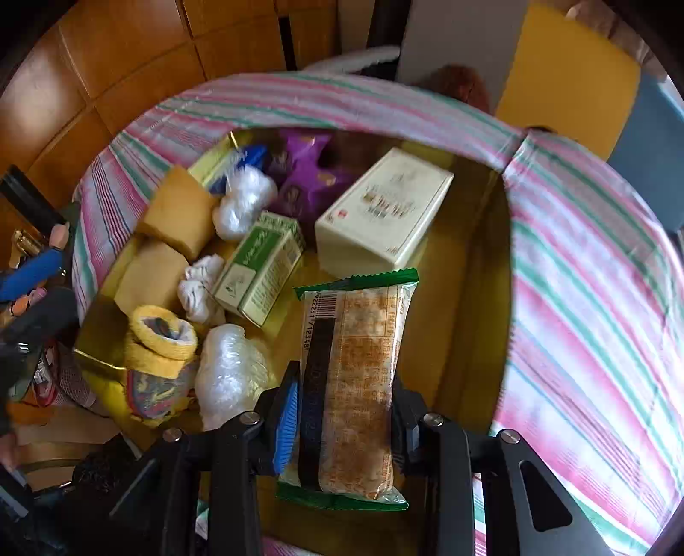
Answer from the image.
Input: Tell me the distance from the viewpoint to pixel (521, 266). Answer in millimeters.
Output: 190 mm
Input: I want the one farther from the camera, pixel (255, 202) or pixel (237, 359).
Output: pixel (255, 202)
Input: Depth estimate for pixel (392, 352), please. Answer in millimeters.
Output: 102 mm
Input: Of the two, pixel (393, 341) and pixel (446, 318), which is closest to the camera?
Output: pixel (393, 341)
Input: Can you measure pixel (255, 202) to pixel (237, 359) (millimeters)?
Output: 125 mm
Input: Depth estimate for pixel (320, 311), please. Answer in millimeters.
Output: 119 mm
